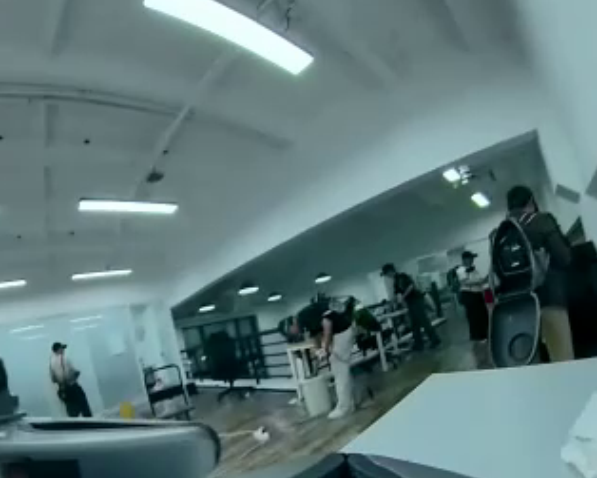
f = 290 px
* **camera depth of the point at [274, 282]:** 5.138 meters
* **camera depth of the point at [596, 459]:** 0.160 meters
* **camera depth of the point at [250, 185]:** 4.269 meters
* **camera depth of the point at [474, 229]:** 3.863 meters
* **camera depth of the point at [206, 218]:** 5.192 meters
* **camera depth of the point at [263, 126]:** 3.329 meters
